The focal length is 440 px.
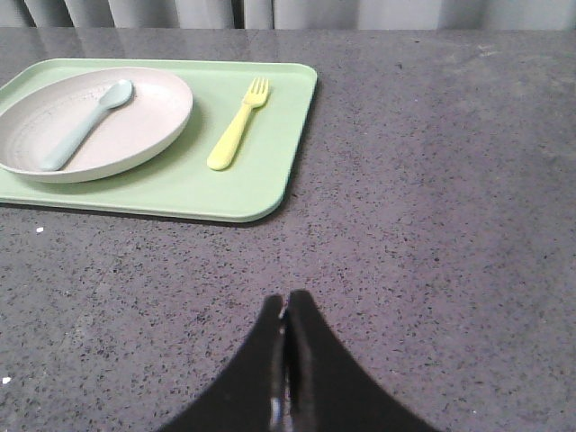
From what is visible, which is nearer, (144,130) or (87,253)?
(87,253)

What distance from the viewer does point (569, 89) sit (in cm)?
46.8

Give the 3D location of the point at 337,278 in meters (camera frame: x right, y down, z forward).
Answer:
(0.036, 0.050, 0.306)

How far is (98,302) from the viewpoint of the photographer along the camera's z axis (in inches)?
12.01

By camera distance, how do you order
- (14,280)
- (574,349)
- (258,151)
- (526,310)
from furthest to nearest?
1. (258,151)
2. (14,280)
3. (526,310)
4. (574,349)

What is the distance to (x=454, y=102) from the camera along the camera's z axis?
465mm

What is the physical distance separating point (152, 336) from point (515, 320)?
0.740 ft

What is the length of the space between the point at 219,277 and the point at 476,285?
0.174 meters

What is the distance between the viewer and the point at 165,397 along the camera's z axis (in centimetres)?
25.3

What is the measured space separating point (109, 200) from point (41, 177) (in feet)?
0.186

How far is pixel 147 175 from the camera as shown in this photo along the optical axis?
0.404 metres

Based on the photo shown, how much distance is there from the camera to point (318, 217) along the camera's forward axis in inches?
13.86

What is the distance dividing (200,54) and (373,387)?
23.24 inches

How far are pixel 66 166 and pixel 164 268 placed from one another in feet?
0.563

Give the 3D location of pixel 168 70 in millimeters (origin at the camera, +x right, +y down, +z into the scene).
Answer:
(-148, -171, 564)

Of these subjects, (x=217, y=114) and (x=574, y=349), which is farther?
(x=217, y=114)

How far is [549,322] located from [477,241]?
72mm

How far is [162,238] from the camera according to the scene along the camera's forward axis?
1.134ft

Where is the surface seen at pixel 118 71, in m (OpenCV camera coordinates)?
(-0.197, -0.158, 0.526)

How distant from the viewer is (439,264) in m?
0.310

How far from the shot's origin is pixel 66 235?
0.356m

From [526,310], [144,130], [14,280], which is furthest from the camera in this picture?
[144,130]
